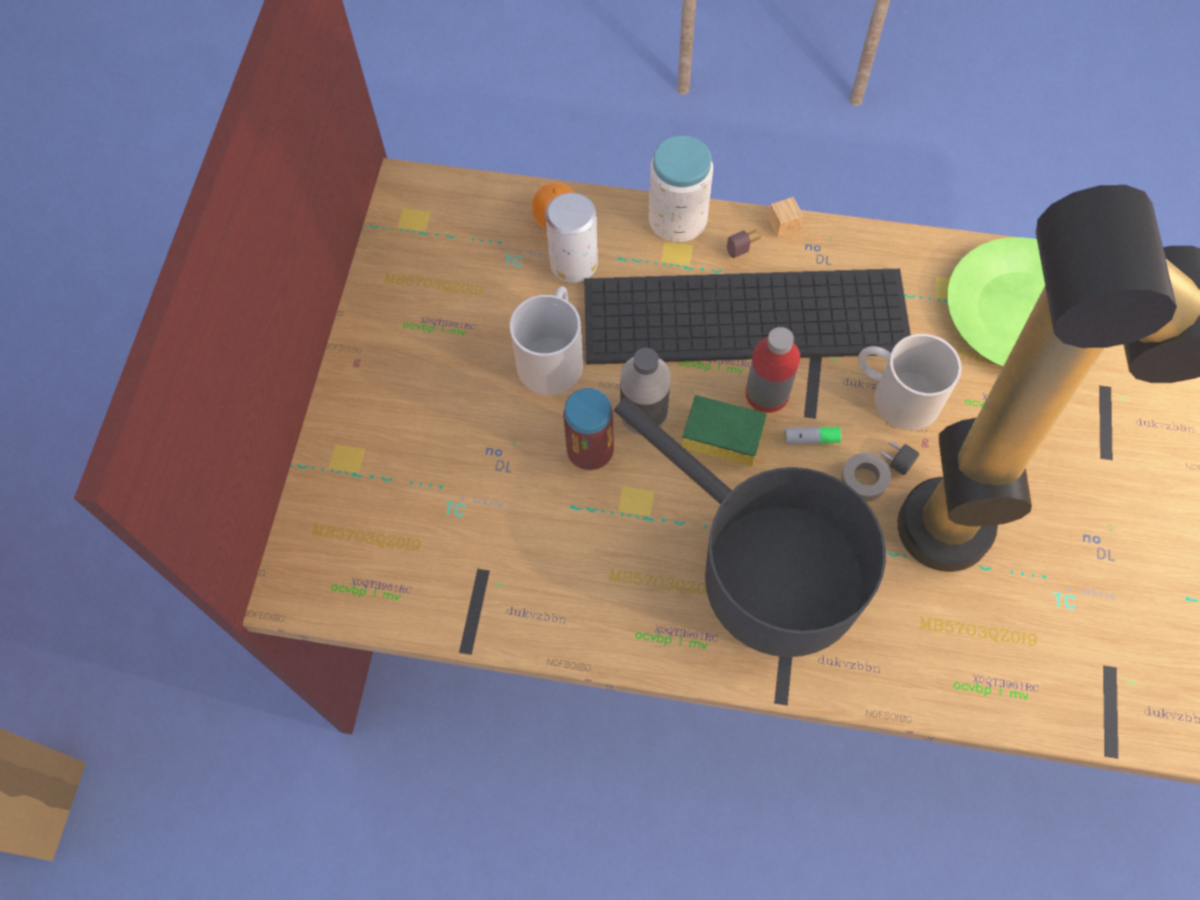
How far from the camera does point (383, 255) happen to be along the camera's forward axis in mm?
1620

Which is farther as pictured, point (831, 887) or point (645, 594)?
point (831, 887)

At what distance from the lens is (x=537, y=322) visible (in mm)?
1515

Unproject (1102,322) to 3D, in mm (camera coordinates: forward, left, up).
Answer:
(893, -389, 99)

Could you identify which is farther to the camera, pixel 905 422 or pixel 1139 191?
pixel 905 422

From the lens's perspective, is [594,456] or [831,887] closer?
[594,456]

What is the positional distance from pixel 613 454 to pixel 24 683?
123.0 centimetres

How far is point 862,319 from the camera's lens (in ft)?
5.066

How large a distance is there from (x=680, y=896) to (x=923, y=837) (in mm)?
411

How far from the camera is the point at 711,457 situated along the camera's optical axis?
1.482 metres

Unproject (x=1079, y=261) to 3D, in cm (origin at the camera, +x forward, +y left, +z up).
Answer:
(87.7, -36.5, 14.3)

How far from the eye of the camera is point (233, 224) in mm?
1212

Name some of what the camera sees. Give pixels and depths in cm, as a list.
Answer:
- can (572, 237): 149.3 cm

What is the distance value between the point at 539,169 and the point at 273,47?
49.51 inches

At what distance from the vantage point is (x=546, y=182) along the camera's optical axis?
166.8 centimetres

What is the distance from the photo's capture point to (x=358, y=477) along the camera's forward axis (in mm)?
1479

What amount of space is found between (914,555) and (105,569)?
1471 mm

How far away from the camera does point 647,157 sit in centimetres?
248.3
